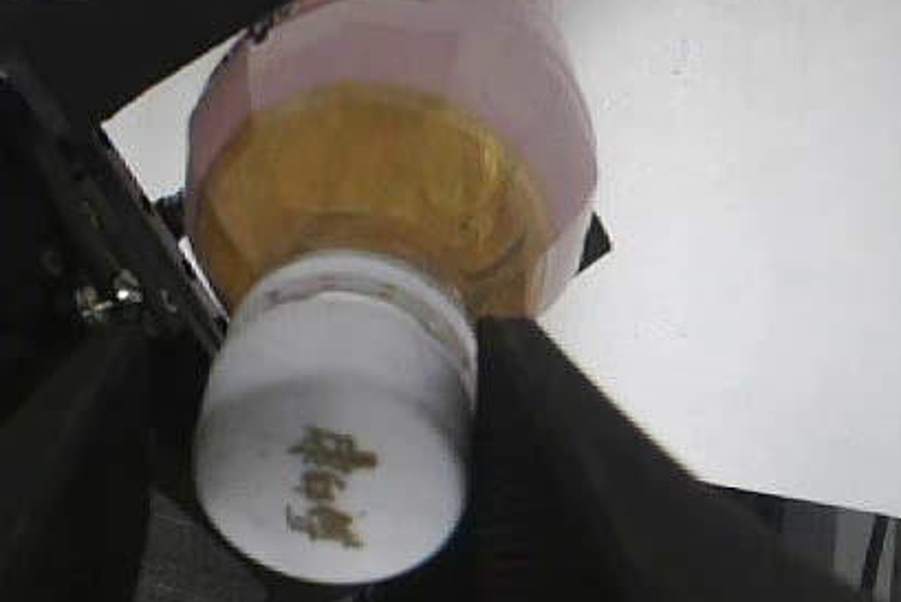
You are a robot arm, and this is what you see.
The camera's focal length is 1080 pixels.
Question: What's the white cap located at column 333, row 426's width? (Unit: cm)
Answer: approx. 2.9 cm

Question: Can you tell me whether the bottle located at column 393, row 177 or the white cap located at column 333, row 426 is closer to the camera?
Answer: the white cap

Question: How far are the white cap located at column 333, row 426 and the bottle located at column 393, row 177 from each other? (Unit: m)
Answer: approx. 0.040 m

